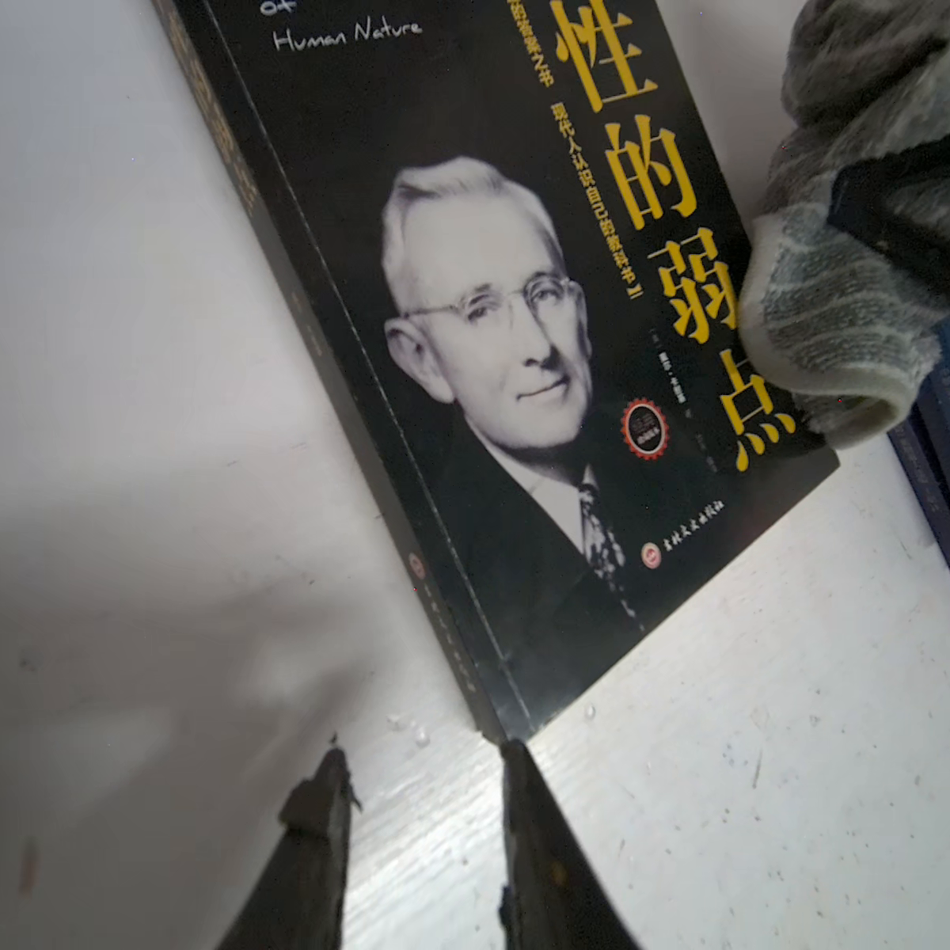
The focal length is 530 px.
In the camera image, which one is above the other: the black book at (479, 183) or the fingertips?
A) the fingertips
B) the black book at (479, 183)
B)

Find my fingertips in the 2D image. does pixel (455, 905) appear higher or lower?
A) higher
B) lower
B)

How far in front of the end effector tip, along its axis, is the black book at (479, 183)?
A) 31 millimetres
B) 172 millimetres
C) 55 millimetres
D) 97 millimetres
D)

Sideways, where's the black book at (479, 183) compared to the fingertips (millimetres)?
right by 16 millimetres

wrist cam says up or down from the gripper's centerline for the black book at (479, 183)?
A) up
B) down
A)

